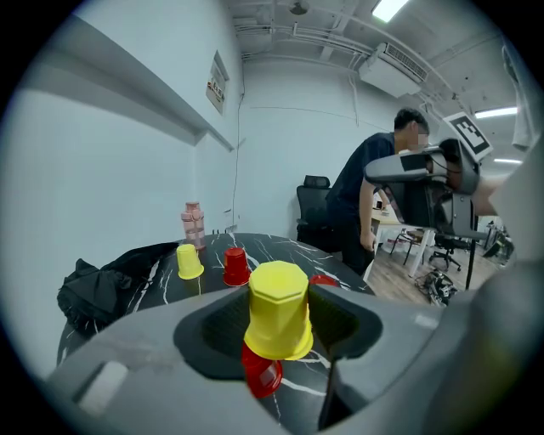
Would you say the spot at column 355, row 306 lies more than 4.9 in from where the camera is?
No

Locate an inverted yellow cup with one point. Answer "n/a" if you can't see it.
column 278, row 307

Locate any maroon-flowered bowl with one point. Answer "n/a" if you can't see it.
n/a

